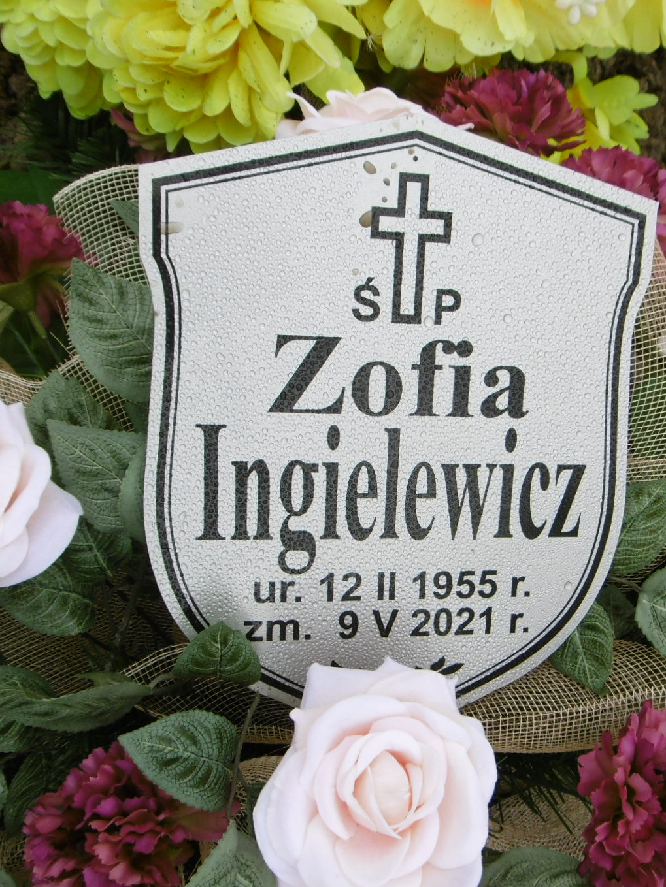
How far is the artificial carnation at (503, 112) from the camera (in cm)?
47.5
